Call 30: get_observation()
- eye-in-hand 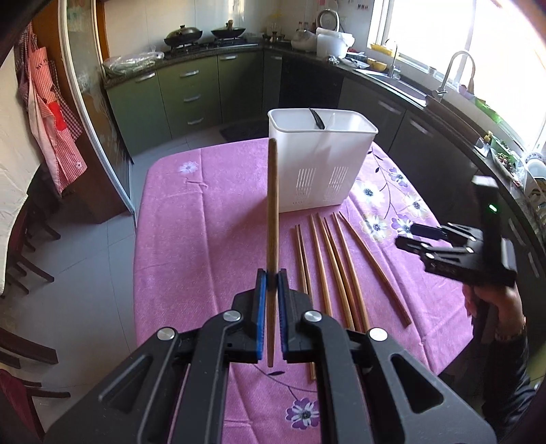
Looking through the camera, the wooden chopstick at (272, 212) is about 122mm away.
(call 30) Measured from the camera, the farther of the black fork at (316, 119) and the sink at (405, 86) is the sink.
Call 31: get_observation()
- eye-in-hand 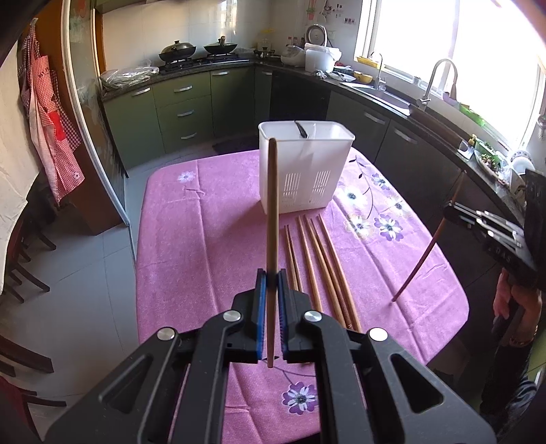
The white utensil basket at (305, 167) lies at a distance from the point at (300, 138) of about 54mm.
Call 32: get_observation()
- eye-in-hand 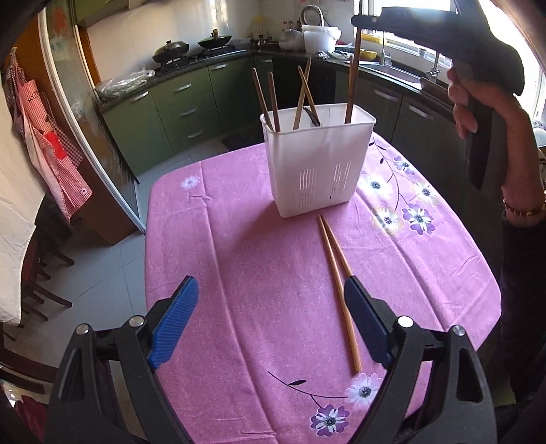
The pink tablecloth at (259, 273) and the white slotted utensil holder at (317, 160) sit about 173mm from each other.
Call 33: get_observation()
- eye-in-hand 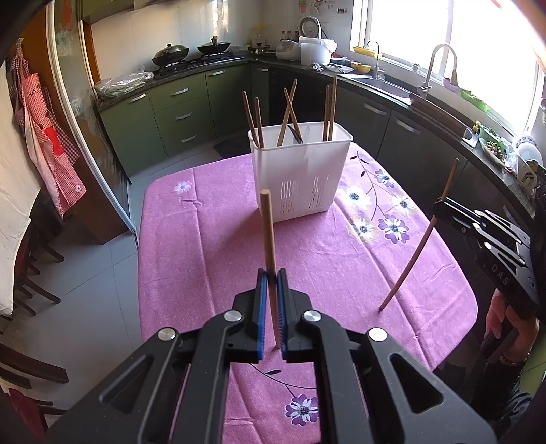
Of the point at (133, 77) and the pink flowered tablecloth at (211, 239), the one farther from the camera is the point at (133, 77).
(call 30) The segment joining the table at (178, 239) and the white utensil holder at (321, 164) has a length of 245mm.
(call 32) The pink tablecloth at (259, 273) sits 291mm from the camera.
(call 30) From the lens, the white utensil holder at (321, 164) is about 272mm away.
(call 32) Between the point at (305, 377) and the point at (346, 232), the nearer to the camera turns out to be the point at (305, 377).
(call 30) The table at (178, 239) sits 314mm from the camera.
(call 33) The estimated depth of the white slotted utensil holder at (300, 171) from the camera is 294mm.
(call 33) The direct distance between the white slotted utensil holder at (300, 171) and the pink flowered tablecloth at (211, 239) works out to 192mm.
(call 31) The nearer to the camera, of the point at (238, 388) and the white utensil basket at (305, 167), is the point at (238, 388).
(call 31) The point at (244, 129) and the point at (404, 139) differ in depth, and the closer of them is the point at (404, 139).
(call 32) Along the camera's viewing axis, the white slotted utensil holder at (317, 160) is 258mm out.
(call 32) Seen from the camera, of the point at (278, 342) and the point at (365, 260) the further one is the point at (365, 260).
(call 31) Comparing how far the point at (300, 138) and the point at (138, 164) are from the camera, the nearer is the point at (300, 138).
